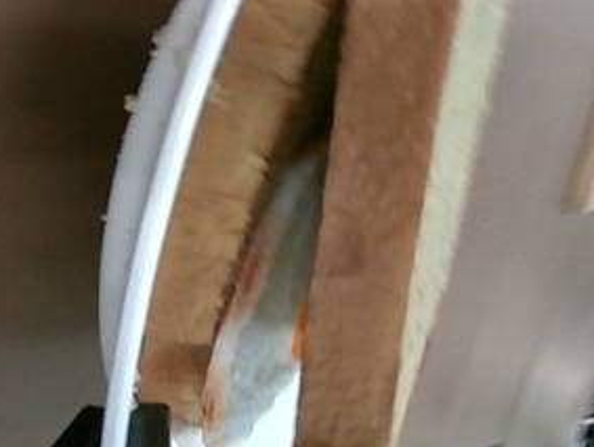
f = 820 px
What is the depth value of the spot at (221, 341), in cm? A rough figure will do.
16 cm.
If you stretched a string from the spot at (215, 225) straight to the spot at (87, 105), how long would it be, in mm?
57 mm.
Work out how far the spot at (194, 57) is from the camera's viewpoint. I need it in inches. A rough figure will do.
5 in.
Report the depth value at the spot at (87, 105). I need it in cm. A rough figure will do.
18 cm.
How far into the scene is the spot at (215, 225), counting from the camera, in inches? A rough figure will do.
6 in.
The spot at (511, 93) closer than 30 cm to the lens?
No.
